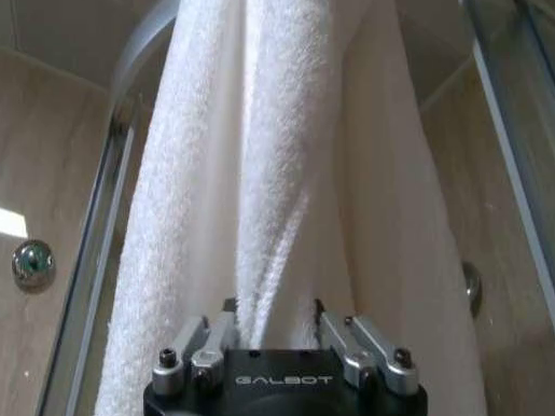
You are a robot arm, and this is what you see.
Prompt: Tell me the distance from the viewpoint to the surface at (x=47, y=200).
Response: 771 mm

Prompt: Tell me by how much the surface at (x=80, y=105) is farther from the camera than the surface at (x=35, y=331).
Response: 165 mm

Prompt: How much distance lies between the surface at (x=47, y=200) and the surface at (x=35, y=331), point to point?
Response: 217 mm

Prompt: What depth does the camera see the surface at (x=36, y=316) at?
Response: 708 mm

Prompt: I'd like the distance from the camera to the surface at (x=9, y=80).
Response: 821 mm

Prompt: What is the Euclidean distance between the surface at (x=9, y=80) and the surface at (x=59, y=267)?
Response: 389 mm

